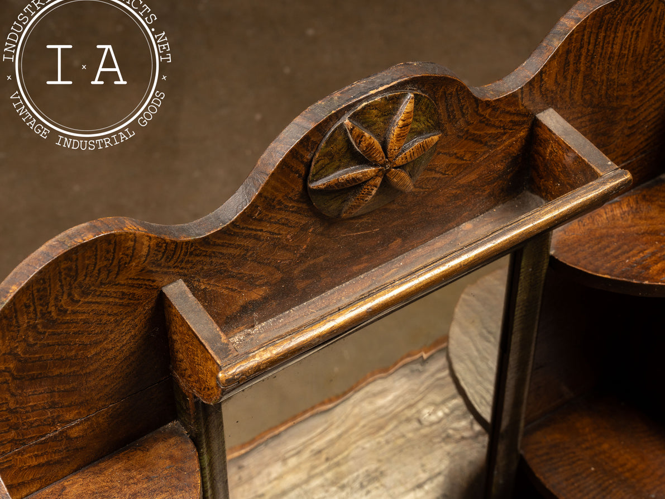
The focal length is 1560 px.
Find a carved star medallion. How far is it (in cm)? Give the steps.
Pixel: (373, 153)
Edge pixels: (316, 205), (431, 102)
Apparent span = √((431 - 316)² + (205 - 102)²) = 154 px
Real span ≈ 8.0 cm
Depth = focal length × real span / apparent span = 1560 × 8.0 / 154 = 81.0 cm
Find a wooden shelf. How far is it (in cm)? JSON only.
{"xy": [656, 245], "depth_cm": 95.3}
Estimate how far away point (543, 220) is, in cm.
82.3
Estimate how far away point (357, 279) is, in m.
0.860
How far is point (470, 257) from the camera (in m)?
0.806
